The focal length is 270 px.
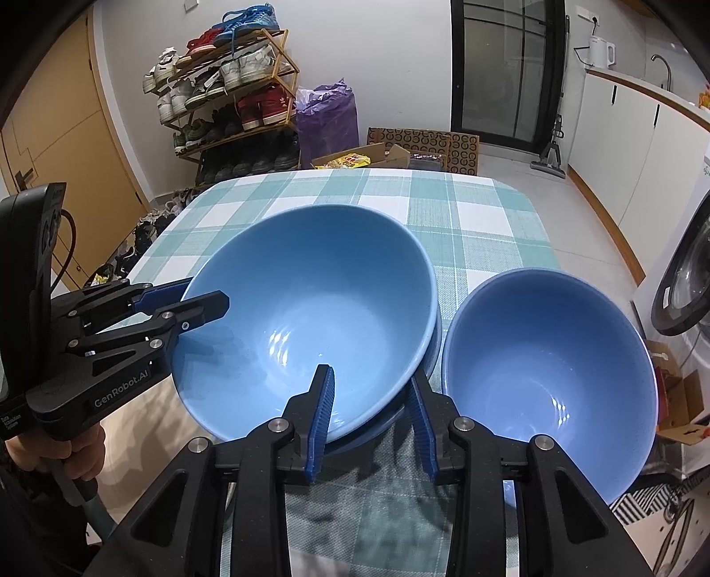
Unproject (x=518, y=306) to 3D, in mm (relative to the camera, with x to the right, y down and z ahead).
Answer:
(116, -1, 188)

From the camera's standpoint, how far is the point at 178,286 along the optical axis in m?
0.16

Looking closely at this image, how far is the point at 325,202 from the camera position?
40.8cm

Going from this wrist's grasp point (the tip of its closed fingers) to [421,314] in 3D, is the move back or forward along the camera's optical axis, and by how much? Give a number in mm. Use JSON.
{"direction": "forward", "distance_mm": 23}

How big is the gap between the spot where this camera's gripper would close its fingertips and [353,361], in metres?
0.07

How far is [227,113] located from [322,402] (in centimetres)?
135.0

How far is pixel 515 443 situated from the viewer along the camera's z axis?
70 millimetres

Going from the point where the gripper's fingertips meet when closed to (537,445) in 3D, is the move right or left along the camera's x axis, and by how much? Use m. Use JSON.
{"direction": "right", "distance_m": 0.050}

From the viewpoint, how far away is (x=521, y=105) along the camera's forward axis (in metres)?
1.20

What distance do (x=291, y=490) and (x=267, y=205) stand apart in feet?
1.38

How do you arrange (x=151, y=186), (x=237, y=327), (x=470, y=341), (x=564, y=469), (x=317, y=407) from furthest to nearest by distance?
(x=151, y=186), (x=237, y=327), (x=470, y=341), (x=317, y=407), (x=564, y=469)

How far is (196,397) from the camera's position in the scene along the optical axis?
0.425 feet

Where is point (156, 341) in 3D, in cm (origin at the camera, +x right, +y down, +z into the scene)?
(-10.4, 1.7, 10.3)

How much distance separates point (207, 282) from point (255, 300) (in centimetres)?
4.4

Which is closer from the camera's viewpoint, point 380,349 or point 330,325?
point 380,349

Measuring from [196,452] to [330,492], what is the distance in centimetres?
14.8

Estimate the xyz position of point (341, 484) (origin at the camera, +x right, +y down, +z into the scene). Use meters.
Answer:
(-0.020, 0.133, 0.172)

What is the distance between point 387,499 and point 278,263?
203 millimetres

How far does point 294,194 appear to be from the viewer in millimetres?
436

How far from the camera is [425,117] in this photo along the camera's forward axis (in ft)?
3.15

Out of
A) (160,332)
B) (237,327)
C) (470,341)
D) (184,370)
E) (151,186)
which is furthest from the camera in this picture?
(151,186)

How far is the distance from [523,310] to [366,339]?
0.13 m

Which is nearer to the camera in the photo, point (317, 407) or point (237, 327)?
point (317, 407)

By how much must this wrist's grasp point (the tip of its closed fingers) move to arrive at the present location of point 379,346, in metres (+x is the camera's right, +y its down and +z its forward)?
(0.007, -0.009, 0.062)

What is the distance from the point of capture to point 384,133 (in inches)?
39.95

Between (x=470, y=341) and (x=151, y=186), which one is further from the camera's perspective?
(x=151, y=186)

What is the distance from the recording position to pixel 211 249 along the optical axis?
36.4 centimetres
